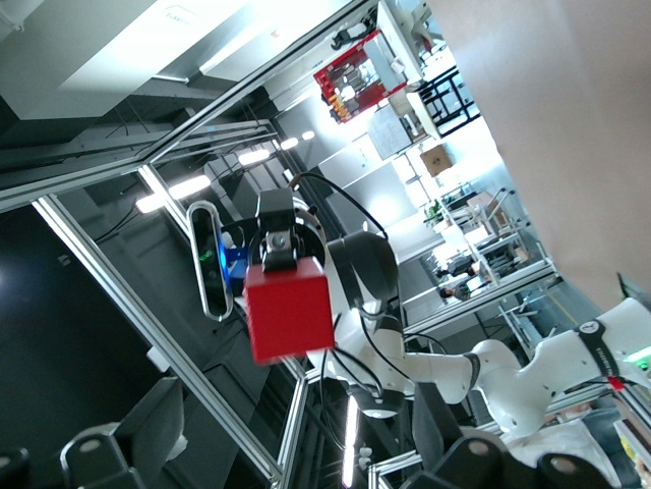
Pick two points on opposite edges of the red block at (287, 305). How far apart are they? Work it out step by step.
Actual span ≈ 5.6 cm
Endpoints: (282, 270), (295, 356)
Span in the image = √((295 − 282)² + (356 − 270)²) = 87 px
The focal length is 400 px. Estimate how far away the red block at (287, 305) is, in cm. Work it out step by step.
Distance = focal length × actual span / span in the image = 400 × 5.6 / 87 = 25.7 cm
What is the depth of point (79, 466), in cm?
9.8
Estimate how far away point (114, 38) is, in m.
2.643
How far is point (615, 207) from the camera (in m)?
0.759
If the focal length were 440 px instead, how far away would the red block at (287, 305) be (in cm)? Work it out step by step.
Distance = focal length × actual span / span in the image = 440 × 5.6 / 87 = 28.3 cm
